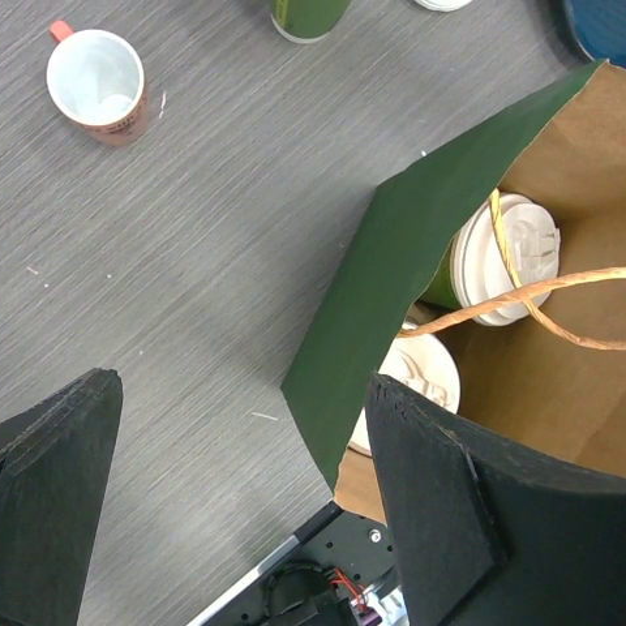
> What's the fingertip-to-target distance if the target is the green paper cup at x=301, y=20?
about 37.2 cm
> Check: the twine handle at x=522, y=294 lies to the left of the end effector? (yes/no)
no
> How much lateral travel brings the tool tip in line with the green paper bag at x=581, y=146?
17.1 cm right
